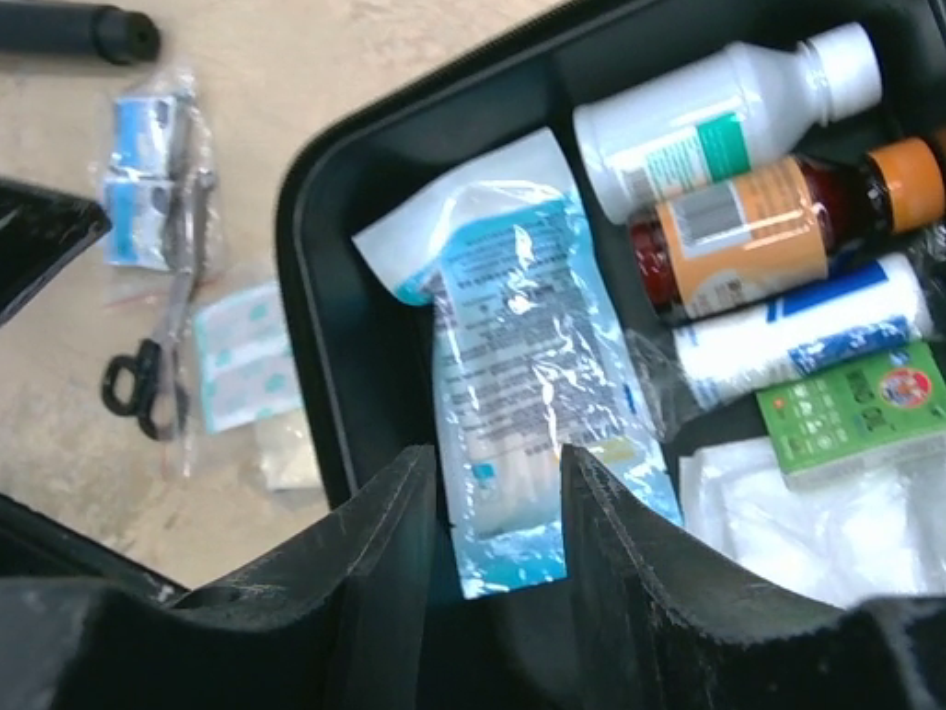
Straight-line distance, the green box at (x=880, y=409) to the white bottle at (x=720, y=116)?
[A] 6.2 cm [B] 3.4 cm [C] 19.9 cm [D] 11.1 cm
D
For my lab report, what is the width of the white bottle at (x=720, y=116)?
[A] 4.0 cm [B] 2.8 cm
A
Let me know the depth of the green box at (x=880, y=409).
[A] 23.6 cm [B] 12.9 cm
A
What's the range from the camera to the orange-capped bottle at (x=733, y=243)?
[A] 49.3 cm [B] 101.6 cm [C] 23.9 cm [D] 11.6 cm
C
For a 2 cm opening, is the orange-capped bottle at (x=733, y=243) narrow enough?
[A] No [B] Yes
A
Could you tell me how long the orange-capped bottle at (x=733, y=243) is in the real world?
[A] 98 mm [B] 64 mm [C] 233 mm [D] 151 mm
A
